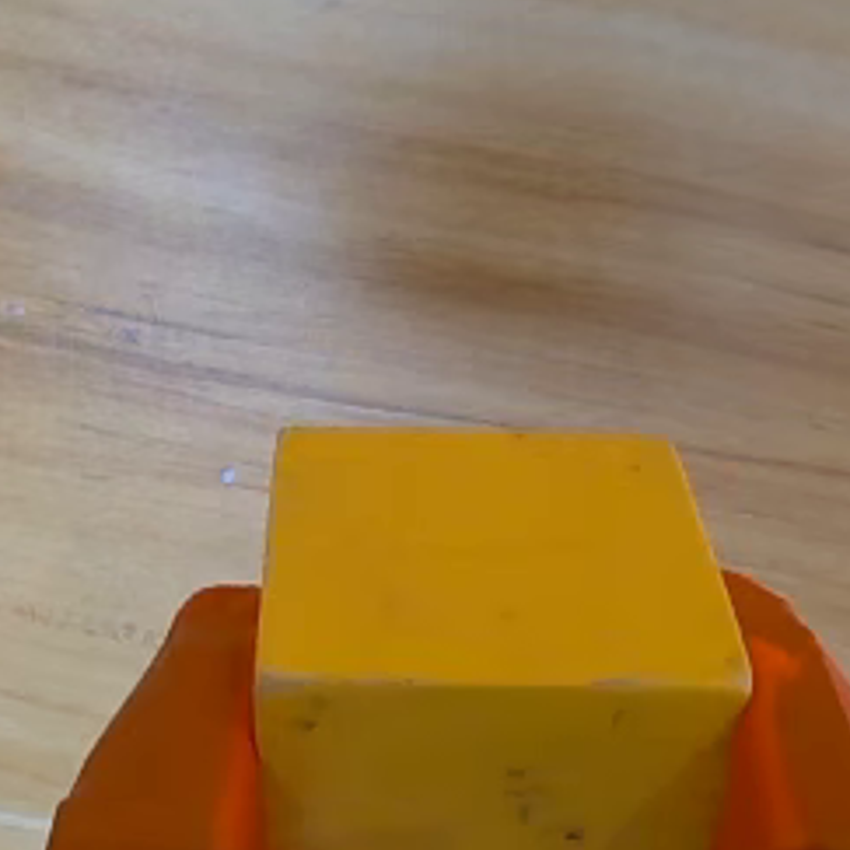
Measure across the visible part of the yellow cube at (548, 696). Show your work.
Real span ≈ 4.0 cm
Opposite edges: (257, 696), (750, 696)
Span in pixels = 750 − 257 = 493 px
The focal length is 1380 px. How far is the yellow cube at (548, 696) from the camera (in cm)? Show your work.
Depth = focal length × real span ÷ span in pixels = 1380 × 4.0 ÷ 493 = 11.2 cm
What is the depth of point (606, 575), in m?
0.12
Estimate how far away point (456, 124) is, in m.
0.21
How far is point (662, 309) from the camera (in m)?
0.22
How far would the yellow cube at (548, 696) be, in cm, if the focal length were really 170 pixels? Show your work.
Depth = focal length × real span ÷ span in pixels = 170 × 4.0 ÷ 493 = 1.4 cm
